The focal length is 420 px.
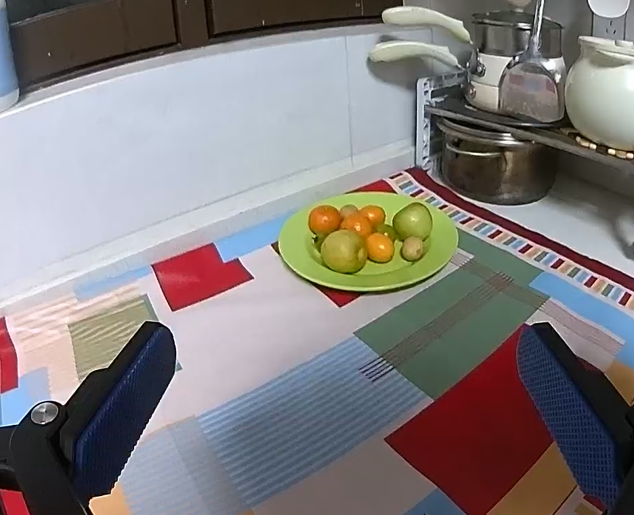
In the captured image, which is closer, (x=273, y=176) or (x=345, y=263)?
(x=345, y=263)

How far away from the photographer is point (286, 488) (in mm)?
272

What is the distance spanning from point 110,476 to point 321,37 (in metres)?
0.565

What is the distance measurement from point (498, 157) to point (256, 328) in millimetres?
398

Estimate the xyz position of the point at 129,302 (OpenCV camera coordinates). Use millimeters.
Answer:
(-221, 58, 456)

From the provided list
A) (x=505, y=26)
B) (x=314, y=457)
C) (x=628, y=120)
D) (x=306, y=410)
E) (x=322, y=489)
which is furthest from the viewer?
(x=505, y=26)

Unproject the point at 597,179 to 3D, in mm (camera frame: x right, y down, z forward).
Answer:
(495, -124, 604)

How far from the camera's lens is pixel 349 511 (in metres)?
0.252

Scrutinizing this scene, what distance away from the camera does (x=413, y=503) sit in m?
0.250

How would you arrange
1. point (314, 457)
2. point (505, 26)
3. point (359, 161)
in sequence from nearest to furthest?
1. point (314, 457)
2. point (505, 26)
3. point (359, 161)

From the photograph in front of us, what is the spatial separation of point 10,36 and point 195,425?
0.444 m

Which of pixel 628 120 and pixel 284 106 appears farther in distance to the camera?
pixel 284 106

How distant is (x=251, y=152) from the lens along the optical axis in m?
0.528

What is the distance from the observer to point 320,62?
0.523 metres

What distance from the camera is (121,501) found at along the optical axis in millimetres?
258

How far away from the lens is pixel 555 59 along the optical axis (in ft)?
1.545

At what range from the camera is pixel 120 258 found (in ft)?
1.538

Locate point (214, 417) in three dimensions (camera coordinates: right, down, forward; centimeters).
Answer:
(-8.8, 13.7, 33.0)

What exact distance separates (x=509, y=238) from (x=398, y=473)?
35.3 centimetres

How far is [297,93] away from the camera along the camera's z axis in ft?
1.725

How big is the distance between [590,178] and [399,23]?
438 millimetres

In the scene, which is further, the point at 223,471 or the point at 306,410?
the point at 306,410

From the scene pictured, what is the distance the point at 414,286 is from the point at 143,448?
0.320 meters
